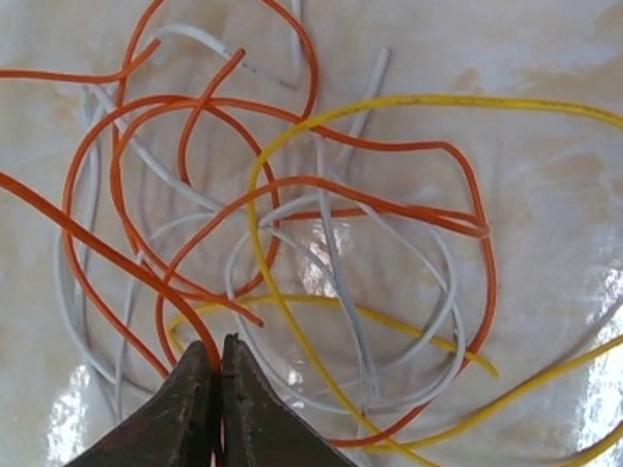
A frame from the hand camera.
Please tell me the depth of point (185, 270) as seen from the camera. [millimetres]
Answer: roughly 199 mm
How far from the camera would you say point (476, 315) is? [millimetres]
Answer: roughly 183 mm
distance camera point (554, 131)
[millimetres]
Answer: roughly 181 mm
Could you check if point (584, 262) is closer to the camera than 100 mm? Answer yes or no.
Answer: no
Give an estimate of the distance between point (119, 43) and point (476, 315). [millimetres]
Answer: roughly 134 mm
